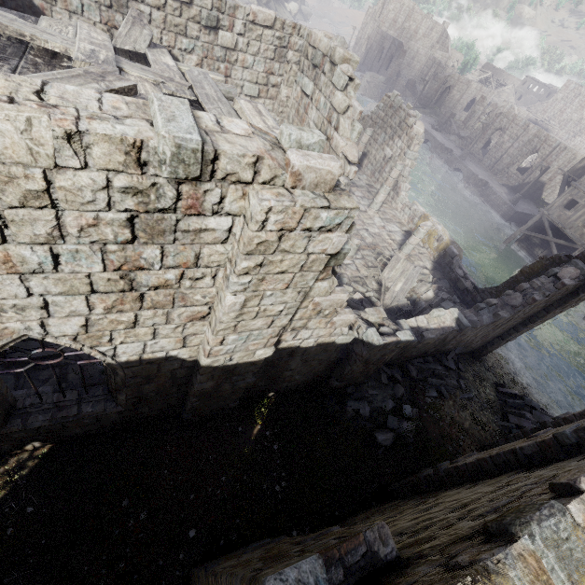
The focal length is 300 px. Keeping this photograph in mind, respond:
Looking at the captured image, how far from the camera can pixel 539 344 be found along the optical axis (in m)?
21.2

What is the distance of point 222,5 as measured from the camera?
9120 mm

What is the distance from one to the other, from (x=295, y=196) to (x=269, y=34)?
10.4 m

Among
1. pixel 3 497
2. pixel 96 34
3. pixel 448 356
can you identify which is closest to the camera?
pixel 3 497

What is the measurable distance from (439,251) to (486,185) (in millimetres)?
29207

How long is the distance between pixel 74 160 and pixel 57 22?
7.61m

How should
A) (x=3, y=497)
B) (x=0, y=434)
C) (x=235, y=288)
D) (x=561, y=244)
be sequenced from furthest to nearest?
(x=561, y=244) > (x=3, y=497) > (x=0, y=434) > (x=235, y=288)

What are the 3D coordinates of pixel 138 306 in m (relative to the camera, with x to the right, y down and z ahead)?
(-2.07, 0.19, 4.02)

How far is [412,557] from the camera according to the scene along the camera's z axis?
276cm

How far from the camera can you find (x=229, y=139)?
286cm

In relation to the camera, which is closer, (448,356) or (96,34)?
(96,34)

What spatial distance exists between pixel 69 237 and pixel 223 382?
4277 mm

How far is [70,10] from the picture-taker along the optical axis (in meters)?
8.21

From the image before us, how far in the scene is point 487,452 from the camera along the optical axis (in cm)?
670

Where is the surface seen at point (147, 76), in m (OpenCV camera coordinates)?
(-2.87, -4.30, 5.95)

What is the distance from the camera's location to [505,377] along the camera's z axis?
1580 centimetres

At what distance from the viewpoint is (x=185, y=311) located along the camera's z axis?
4.42 metres

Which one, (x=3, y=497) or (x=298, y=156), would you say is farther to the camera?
(x=3, y=497)

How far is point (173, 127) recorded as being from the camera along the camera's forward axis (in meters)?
2.54

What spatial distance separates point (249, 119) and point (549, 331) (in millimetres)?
27572

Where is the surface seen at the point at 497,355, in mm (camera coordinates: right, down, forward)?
(11965, 3706, 17332)

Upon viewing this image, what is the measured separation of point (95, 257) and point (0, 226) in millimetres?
748

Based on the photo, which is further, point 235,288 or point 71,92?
point 235,288
